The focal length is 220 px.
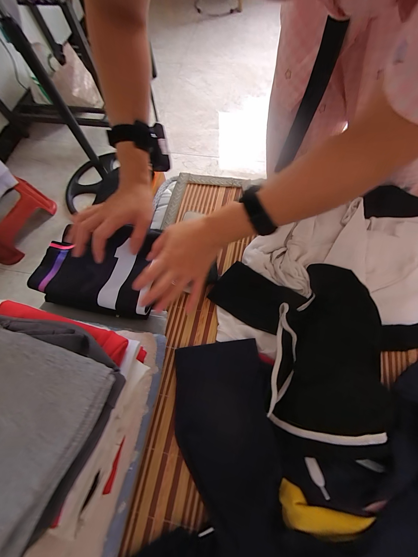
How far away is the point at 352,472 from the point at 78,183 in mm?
1455

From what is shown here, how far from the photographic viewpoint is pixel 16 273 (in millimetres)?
1074

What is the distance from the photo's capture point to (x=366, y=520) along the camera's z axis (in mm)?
249

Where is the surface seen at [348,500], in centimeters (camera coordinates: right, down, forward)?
(16.2, 25.8, 25.9)

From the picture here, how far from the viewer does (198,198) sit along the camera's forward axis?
49.7 cm

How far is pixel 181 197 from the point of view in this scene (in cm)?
49.6

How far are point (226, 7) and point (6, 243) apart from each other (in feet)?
7.378

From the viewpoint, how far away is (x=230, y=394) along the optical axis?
14.27 inches

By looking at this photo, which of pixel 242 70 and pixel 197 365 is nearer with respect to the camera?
pixel 197 365

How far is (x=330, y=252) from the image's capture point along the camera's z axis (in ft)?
1.368

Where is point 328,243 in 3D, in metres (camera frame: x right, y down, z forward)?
(0.231, -0.069, 0.433)

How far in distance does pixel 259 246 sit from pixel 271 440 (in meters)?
0.312

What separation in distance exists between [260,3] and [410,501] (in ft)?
8.916

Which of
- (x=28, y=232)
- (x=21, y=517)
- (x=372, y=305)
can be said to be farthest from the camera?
(x=28, y=232)

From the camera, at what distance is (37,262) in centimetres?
114.0

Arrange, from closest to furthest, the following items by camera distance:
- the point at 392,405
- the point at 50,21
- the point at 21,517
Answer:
the point at 21,517
the point at 392,405
the point at 50,21

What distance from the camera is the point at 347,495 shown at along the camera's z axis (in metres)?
0.261

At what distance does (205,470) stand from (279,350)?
0.204 m

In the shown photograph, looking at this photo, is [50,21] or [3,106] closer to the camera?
[3,106]

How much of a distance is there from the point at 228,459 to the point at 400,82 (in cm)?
44.7

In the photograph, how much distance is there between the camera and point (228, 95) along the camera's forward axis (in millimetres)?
1369

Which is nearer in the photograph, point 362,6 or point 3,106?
point 362,6

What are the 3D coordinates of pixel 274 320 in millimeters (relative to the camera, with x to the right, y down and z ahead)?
(164, 106, 562)
